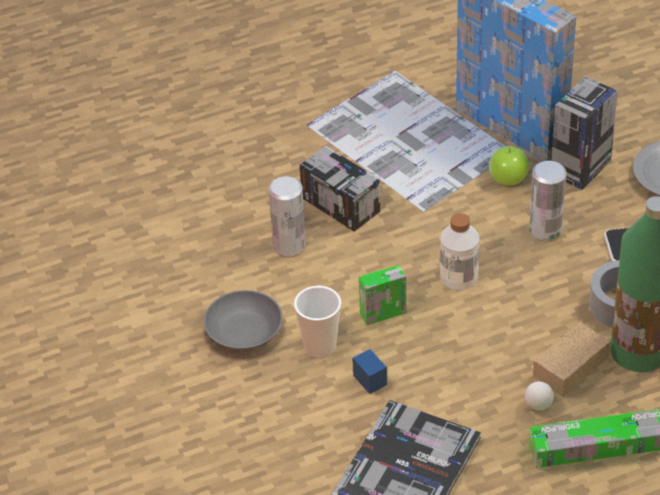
viewer distance to the box at (514,68) (metres) = 3.2
the surface at (646,275) compared to the surface at (374,137), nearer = surface at (646,275)
the block at (370,371) distance to camera (metres) = 2.9
